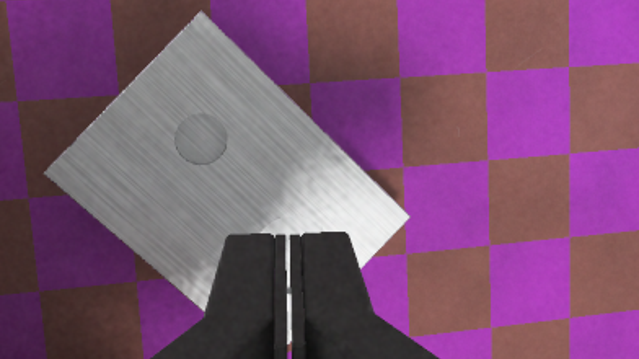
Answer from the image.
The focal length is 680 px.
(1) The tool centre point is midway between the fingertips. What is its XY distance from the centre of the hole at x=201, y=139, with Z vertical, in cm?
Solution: 2.3 cm
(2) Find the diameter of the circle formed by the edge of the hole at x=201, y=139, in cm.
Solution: 1.8 cm
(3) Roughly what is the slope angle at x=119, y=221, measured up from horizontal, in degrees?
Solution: 0°
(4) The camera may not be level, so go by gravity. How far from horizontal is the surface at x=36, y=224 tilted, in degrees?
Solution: 0°
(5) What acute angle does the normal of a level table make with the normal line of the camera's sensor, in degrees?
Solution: 14°
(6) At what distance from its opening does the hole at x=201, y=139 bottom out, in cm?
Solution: 0.4 cm
